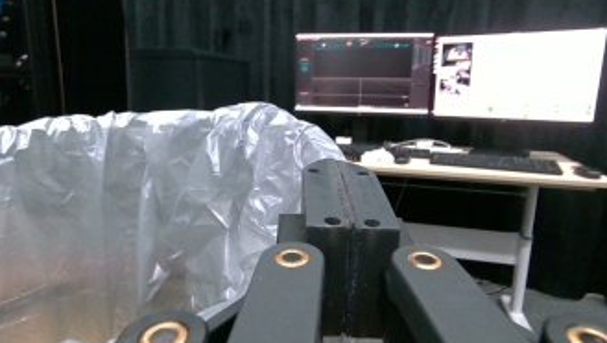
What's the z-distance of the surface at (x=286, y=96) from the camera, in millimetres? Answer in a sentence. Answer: The estimated depth of the surface at (x=286, y=96) from the camera is 2144 millimetres.
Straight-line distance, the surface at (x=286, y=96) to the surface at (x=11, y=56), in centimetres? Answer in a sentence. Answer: Going straight from the surface at (x=286, y=96) to the surface at (x=11, y=56) covers 121.1 centimetres.
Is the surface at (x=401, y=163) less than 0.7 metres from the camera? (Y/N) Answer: N
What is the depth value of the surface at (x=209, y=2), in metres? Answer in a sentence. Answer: The surface at (x=209, y=2) has a depth from the camera of 2.161 metres.
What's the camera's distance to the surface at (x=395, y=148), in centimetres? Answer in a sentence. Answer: Measured from the camera, the surface at (x=395, y=148) is 171.0 centimetres away.
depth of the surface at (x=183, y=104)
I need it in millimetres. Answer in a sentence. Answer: Along the camera's viewing axis, the surface at (x=183, y=104) is 1587 millimetres out.
